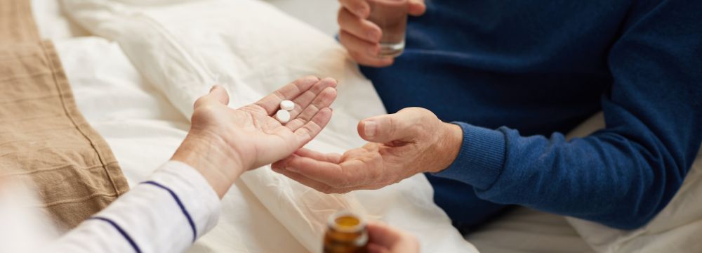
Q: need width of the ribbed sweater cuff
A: 7.5 cm
